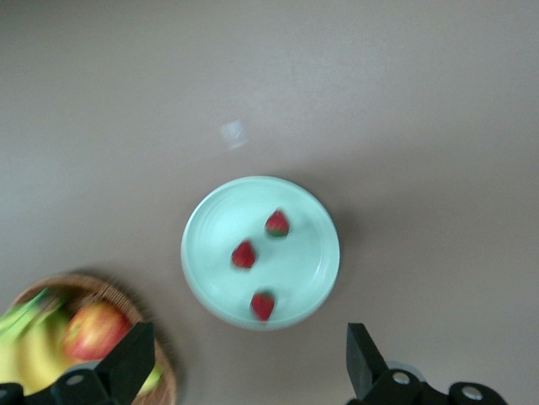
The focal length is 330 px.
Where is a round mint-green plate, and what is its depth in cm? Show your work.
Pixel: (296, 265)
Opposite edges: (181, 253), (338, 253)
Span in the image = 338 - 181 = 157 px
Actual span: about 19.7 cm
Distance from the camera = focal length * actual span / span in the image = 330 * 19.7 / 157 = 41.4 cm
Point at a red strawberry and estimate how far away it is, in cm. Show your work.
Pixel: (244, 257)
Opposite edges: (243, 241), (243, 267)
Span in the image = 267 - 241 = 26 px
Actual span: about 3.4 cm
Distance from the camera = focal length * actual span / span in the image = 330 * 3.4 / 26 = 43.2 cm
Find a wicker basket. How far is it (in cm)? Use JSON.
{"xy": [85, 288], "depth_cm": 44.0}
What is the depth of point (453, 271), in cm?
41.7
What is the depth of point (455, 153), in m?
0.384
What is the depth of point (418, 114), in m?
0.378
